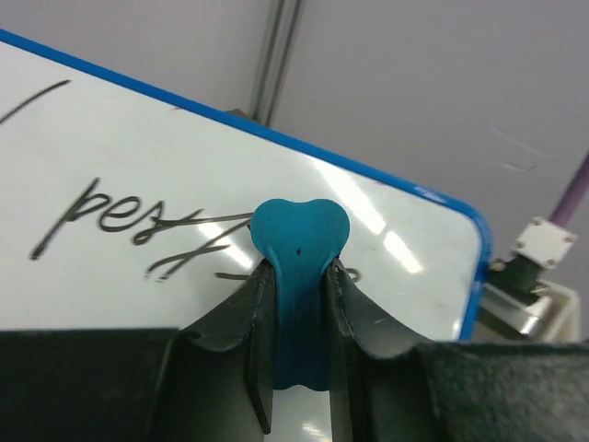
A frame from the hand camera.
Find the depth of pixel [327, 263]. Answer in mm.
It's 125 millimetres away.
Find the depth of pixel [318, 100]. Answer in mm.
It's 476 millimetres away.
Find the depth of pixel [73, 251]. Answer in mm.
It's 162 millimetres away.
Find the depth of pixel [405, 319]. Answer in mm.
It's 170 millimetres away.
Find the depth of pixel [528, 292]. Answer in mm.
It's 157 millimetres away.
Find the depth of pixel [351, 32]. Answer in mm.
It's 413 millimetres away.
